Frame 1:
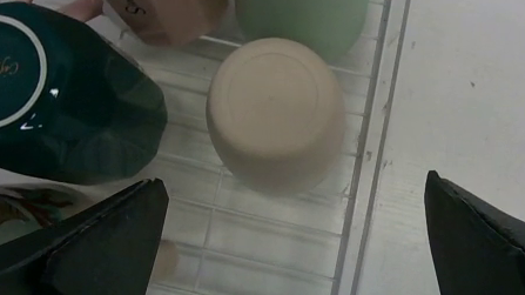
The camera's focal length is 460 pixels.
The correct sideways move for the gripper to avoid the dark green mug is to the right.
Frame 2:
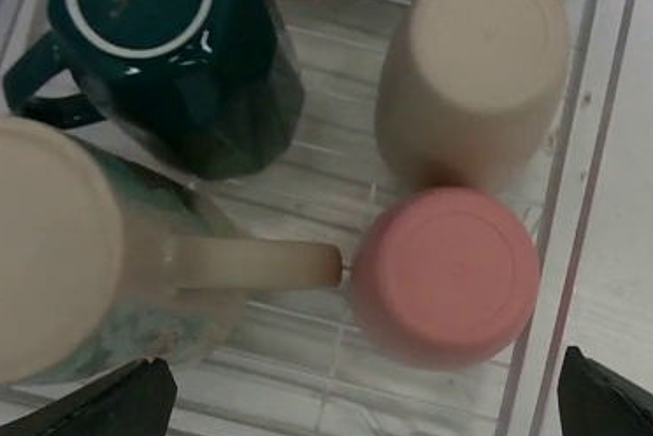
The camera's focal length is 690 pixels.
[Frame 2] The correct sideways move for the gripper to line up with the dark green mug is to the left.
